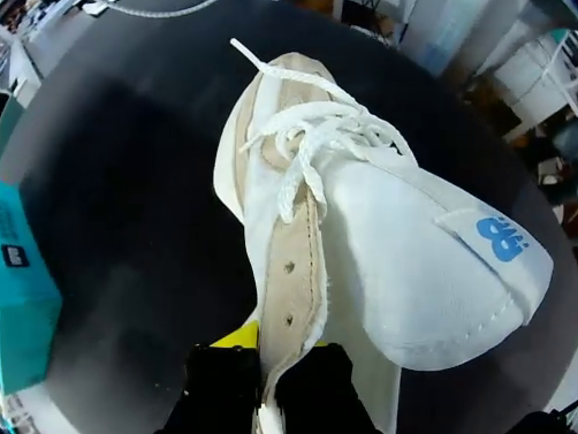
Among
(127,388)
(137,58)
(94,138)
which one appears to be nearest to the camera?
(127,388)

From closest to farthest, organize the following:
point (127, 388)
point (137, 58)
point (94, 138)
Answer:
point (127, 388) < point (94, 138) < point (137, 58)

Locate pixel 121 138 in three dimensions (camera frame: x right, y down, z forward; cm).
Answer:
(-25.0, -12.3, 29.1)

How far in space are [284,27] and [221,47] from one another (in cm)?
10.8

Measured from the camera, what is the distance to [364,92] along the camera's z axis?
28.0 cm

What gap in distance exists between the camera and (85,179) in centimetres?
28.6

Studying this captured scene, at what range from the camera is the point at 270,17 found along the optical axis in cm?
31.6

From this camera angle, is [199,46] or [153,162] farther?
[199,46]

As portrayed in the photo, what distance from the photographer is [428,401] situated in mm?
213

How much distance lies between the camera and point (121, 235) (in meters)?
0.27

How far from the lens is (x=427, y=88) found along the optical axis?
280 millimetres

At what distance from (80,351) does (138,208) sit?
27.8 centimetres

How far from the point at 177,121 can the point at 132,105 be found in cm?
10.9

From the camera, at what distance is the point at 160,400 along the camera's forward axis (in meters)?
0.23

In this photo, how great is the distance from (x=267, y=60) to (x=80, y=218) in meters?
0.37

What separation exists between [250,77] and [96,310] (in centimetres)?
40.0

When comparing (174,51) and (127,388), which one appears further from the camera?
(174,51)

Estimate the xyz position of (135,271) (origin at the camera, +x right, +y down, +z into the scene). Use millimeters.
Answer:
(-194, 67, 259)

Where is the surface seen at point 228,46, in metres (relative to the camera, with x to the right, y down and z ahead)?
(-0.089, -0.270, 0.307)

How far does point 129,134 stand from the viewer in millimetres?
291

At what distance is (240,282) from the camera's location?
25.2 centimetres

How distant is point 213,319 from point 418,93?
1.301 ft

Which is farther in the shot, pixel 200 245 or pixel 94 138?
pixel 94 138
